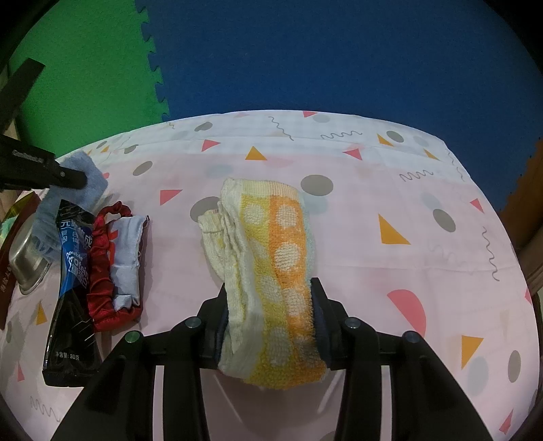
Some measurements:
distance from camera to the towel at [271, 271] = 4.1 inches.
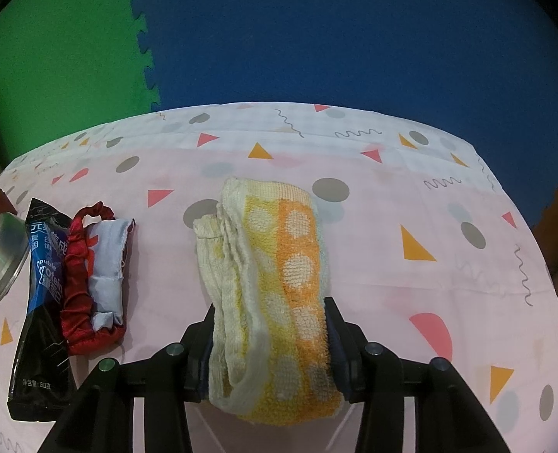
distance from camera to the red satin pouch at [84, 275] = 4.3 inches.
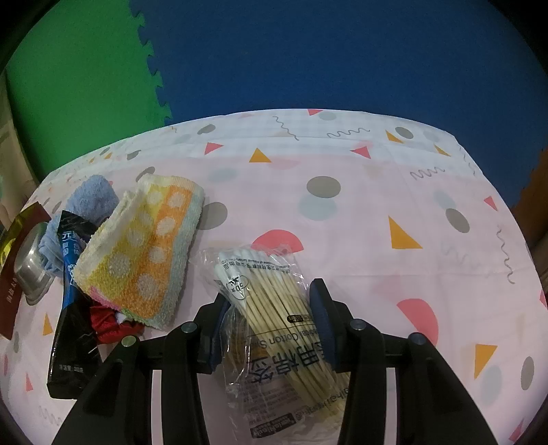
distance from camera to the yellow-orange towel at [144, 246] = 4.4 inches.
